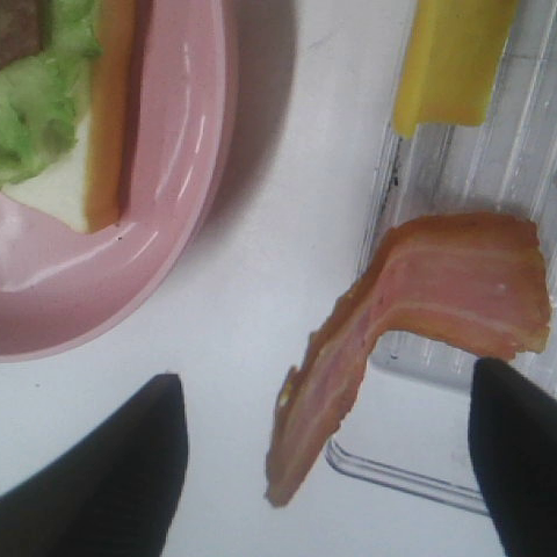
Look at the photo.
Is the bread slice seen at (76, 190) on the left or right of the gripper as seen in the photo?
left

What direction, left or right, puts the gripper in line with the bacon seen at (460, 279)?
right

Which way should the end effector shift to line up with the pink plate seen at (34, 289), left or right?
left

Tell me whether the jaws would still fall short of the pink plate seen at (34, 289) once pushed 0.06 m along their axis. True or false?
true

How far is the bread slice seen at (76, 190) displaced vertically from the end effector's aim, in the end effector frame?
0.024 m up

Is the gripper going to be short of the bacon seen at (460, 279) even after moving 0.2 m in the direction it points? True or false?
false

